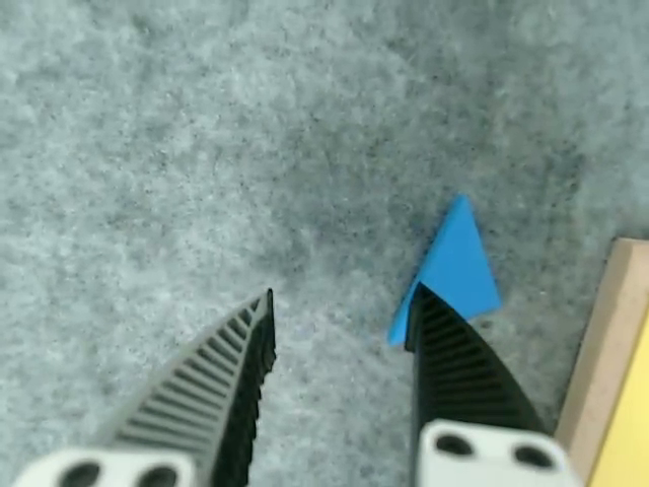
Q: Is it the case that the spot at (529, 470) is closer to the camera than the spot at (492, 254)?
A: yes
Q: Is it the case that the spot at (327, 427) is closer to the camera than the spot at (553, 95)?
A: no
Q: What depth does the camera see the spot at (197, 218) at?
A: 133 mm
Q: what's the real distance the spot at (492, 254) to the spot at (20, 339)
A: 146 mm
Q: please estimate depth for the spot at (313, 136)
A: 129 mm
